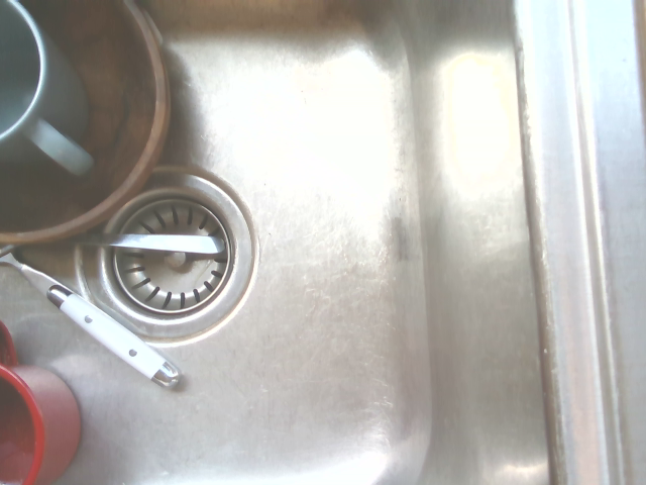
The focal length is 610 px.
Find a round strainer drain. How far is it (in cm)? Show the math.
Pixel: (165, 282)
Endpoints: (114, 256), (229, 256)
Size in pixels = 229 - 114 = 115 px
Actual size ≈ 7.6 cm
Distance = focal length × actual size / size in pixels = 610 × 7.6 / 115 = 40.3 cm
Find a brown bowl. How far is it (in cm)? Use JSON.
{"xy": [131, 98], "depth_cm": 40.0}
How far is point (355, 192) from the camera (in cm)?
40.6
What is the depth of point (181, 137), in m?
0.407
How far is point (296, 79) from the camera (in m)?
0.410
